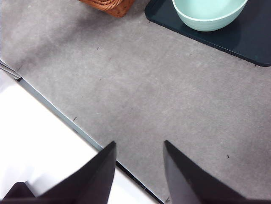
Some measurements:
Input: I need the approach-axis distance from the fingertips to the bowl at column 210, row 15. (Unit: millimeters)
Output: Approximately 282 millimeters
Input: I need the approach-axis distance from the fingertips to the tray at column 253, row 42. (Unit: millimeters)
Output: Approximately 223 millimeters
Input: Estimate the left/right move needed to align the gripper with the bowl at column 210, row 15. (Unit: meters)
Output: Right 0.131 meters
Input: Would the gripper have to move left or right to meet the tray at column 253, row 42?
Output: Right
